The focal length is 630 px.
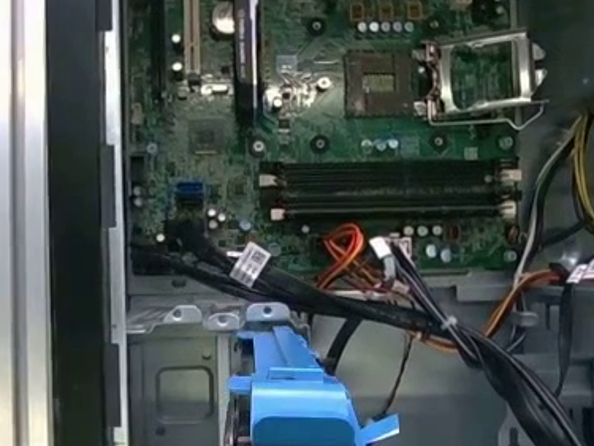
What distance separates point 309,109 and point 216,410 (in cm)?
20.1

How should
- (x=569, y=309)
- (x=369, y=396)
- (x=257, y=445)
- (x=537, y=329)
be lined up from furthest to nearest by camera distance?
(x=369, y=396) > (x=537, y=329) > (x=569, y=309) > (x=257, y=445)

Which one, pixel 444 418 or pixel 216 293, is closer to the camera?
pixel 216 293

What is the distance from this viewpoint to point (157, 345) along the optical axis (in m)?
0.397

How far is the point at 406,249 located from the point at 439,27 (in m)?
0.146

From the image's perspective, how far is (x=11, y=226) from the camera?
39.6 cm

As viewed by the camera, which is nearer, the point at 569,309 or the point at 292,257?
the point at 569,309

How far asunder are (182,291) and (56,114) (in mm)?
186

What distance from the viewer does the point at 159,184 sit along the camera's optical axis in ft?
1.272

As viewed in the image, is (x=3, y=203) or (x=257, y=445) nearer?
(x=257, y=445)

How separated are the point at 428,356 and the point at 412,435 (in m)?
0.053

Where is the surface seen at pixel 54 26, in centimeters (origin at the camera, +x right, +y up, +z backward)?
(-9.1, 7.4, -23.2)

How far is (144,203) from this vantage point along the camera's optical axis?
385 millimetres

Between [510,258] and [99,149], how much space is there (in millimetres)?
277

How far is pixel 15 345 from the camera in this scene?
391 mm

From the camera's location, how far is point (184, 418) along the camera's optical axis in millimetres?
396

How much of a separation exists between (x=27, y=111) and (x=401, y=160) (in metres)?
0.244

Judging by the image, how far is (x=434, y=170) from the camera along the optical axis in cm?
40.0

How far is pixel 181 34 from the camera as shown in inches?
15.39

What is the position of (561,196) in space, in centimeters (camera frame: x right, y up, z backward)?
(17.1, 1.6, -42.3)

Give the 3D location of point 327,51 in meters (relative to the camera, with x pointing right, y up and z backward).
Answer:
(0.018, 0.108, -0.406)

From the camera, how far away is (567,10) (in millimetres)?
368

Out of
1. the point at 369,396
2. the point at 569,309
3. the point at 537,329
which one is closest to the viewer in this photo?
the point at 569,309
